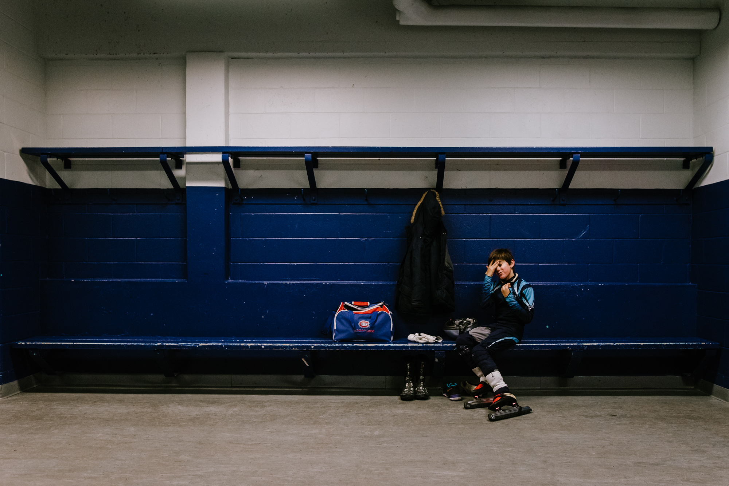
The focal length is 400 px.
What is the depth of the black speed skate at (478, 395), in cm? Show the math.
Edges: (465, 392), (492, 392)
True size: about 21.7 cm
Apparent size = 492 - 465 = 27 px
Distance = focal length * true size / apparent size = 400 * 21.7 / 27 = 321.5 cm
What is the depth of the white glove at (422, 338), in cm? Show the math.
Edges: (408, 336), (442, 340)
True size: about 28.5 cm
Apparent size = sqrt((442 - 408)^2 + (340 - 336)^2) = 34 px
Distance = focal length * true size / apparent size = 400 * 28.5 / 34 = 335.3 cm
